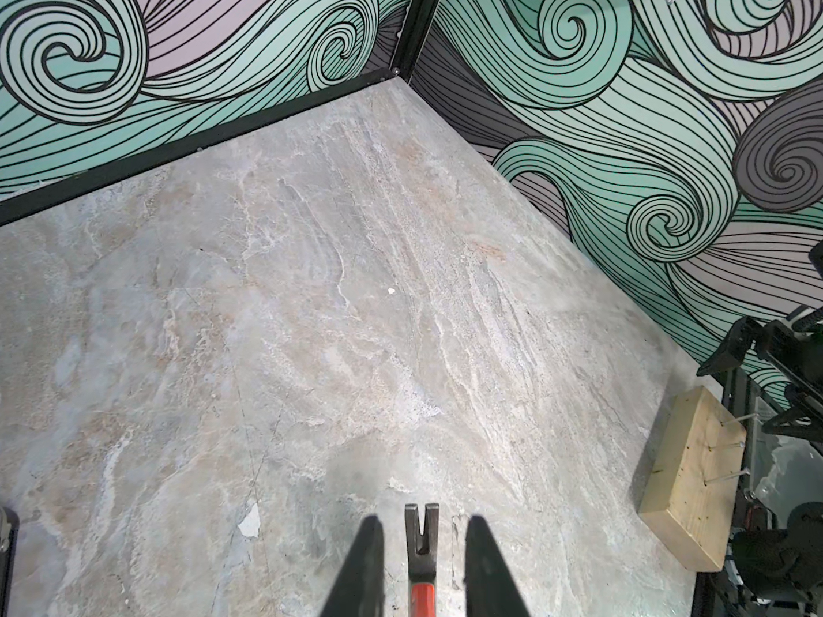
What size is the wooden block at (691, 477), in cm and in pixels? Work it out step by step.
Physical size ≈ 20.8 cm
Opposite edges: (677, 558), (708, 391)
Size in the image = √((708 - 677)² + (558 - 391)²) = 170 px
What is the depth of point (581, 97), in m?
0.571
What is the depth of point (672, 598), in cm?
41.0
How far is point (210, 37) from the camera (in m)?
0.407
